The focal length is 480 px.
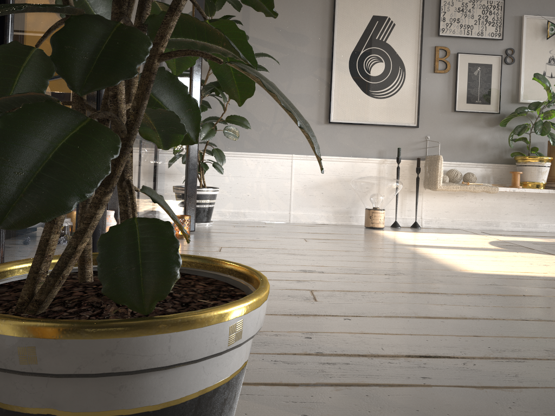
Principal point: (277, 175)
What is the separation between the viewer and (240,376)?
1.77 ft

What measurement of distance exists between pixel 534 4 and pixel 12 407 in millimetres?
5014

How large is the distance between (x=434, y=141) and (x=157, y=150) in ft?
7.84

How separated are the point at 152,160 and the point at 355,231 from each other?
66.3 inches

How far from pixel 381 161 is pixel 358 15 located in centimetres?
130

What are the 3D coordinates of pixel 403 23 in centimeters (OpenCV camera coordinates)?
(112, -135, 426)

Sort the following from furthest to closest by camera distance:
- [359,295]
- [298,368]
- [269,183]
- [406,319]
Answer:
[269,183]
[359,295]
[406,319]
[298,368]

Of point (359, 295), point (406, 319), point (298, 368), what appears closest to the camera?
point (298, 368)

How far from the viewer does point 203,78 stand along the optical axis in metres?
4.17

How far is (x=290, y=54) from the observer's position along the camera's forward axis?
4220mm

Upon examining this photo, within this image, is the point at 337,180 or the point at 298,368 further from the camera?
the point at 337,180

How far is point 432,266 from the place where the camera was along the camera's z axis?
7.73 feet

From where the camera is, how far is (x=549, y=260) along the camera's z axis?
272cm

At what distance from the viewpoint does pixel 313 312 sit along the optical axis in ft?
4.87

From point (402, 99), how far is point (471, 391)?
139 inches

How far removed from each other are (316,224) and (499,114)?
6.42 feet

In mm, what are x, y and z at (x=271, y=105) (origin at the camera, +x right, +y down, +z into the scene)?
(-50, -614, 4209)

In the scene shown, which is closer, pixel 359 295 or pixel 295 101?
pixel 359 295

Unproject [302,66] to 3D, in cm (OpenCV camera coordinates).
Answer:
(22, -96, 423)

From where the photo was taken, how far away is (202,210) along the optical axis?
3.61 m

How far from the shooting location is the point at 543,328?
56.1 inches

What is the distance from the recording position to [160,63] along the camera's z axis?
2995 millimetres
